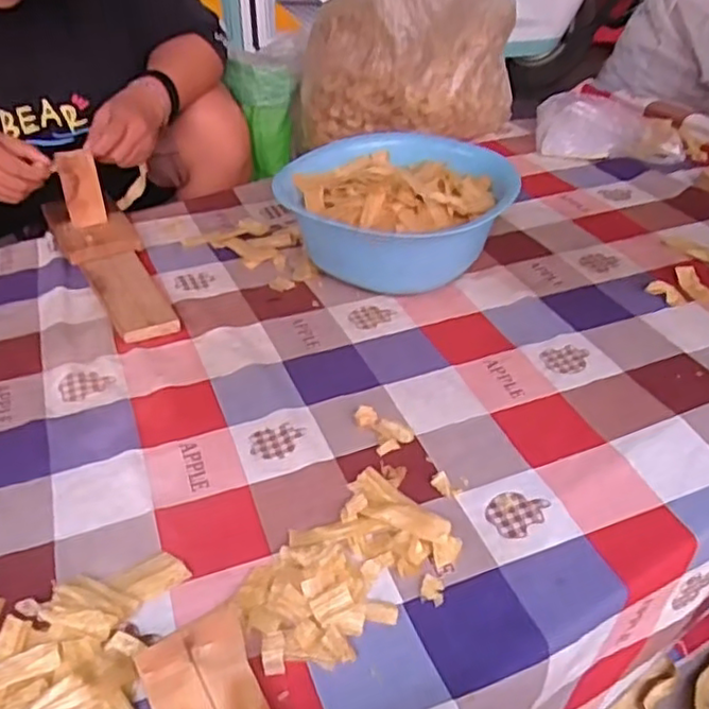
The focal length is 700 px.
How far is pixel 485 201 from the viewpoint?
79.4 cm

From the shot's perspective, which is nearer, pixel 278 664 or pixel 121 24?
pixel 278 664

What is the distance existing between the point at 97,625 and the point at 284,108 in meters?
0.94

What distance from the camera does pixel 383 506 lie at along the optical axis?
1.799 ft

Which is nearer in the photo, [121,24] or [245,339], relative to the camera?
[245,339]

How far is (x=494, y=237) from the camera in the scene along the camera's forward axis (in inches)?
35.47

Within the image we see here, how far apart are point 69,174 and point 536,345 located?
0.57m

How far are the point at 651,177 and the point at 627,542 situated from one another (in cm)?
68.0

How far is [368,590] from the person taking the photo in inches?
19.66

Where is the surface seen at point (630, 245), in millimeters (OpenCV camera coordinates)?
(352, -138, 887)

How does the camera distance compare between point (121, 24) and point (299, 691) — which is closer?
point (299, 691)

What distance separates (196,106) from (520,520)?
81.4 cm

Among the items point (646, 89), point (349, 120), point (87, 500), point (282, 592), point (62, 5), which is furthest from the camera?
point (646, 89)

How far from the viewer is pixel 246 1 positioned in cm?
171.8

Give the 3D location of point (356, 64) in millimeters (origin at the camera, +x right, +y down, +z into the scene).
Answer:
(2, -439, 1053)

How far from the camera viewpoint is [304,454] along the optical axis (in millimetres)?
604

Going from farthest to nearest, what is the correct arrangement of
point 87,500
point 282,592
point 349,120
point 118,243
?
point 349,120, point 118,243, point 87,500, point 282,592

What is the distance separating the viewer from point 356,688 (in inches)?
17.54

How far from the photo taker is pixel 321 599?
485 mm

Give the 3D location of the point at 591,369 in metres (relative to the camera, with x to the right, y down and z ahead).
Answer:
(0.236, 0.015, 0.693)

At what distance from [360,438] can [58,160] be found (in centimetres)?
50.8

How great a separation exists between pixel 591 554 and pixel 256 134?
92.6cm

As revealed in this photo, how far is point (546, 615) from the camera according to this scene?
0.48 metres
